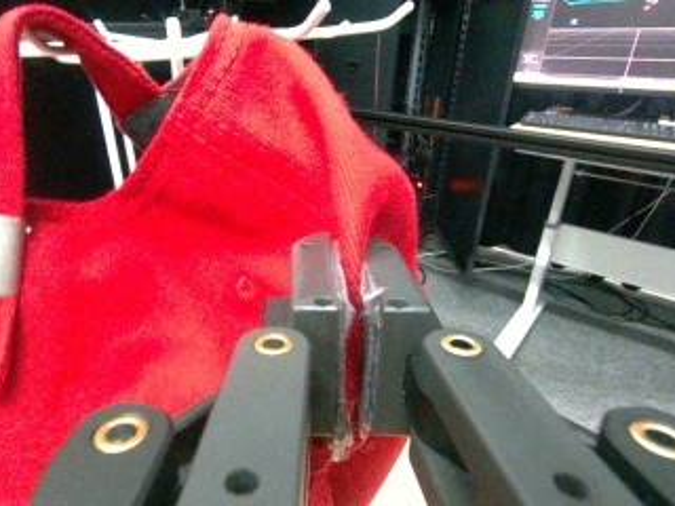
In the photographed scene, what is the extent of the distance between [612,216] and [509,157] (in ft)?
1.520

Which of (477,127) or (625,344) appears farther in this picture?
(625,344)

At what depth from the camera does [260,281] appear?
0.445 ft

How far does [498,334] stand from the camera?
1.689 m

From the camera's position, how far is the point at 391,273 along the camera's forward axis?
3.78 inches

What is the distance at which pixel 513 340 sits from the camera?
5.283 feet

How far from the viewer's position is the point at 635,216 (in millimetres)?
1730

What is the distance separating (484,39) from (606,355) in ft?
3.811

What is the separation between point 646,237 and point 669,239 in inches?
2.62

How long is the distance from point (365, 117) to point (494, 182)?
3.486 feet

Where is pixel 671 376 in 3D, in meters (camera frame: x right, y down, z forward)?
(1.052, 0.391, 1.548)

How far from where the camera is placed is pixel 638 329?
1.762 meters

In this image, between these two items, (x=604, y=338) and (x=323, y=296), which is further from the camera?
(x=604, y=338)

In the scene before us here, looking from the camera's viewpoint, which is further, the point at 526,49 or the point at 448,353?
the point at 526,49

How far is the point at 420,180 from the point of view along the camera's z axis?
2.097 metres

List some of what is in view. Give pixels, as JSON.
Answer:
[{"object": "white rack prong", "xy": [146, 49]}, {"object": "red cap", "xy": [152, 285]}]

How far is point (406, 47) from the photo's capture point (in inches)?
74.52

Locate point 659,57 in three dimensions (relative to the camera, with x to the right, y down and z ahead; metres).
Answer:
(0.842, -0.514, 1.288)
